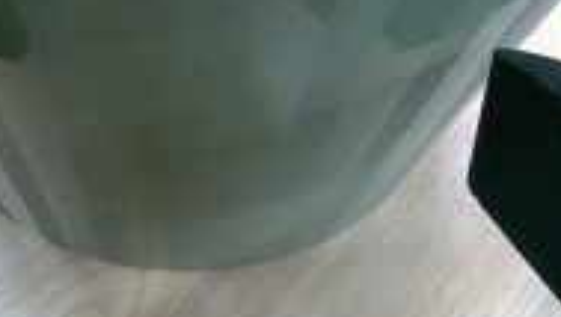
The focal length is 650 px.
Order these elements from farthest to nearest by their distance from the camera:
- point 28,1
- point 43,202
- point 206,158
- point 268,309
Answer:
point 268,309
point 43,202
point 206,158
point 28,1

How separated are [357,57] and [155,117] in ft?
0.116

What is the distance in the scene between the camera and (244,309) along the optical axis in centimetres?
16.2

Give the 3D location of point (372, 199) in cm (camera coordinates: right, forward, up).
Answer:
(2.3, 17.2, -1.0)

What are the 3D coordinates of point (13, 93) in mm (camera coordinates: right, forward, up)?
(-41, 94, 10)

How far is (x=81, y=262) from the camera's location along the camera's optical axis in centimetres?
16.1

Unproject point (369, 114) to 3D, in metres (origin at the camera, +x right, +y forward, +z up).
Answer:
(0.016, 0.124, 0.009)

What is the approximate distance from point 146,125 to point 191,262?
0.057 metres

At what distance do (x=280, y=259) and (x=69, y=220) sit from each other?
0.181ft

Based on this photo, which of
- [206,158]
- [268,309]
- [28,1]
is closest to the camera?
[28,1]

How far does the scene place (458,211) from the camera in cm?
18.5

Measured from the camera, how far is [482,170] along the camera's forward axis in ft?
0.351

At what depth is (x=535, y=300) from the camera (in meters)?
0.175

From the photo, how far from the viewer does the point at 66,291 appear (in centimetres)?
15.7

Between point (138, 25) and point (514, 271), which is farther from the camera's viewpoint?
point (514, 271)

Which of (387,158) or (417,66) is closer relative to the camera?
(417,66)

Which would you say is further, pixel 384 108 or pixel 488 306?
pixel 488 306

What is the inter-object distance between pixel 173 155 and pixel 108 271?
0.179ft

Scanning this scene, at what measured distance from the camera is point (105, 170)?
125 millimetres

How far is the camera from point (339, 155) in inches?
5.34

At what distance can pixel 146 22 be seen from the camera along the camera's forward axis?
91mm

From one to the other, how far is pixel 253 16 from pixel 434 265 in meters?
0.106

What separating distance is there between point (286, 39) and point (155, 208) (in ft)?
0.187
